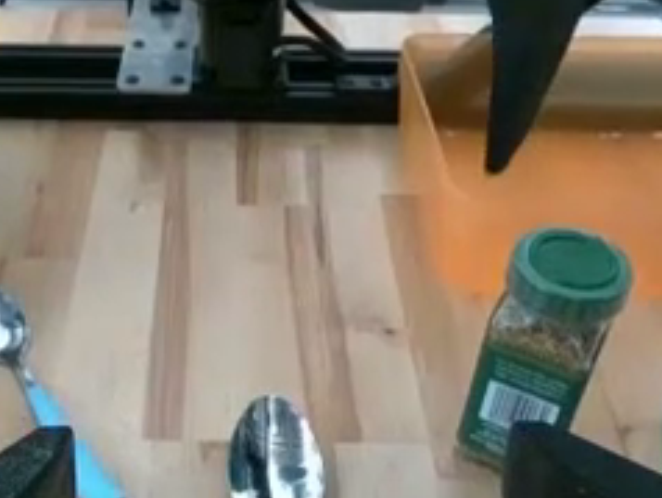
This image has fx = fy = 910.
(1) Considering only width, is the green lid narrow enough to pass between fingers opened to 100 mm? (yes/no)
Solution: Yes
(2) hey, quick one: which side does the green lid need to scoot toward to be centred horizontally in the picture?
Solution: Left
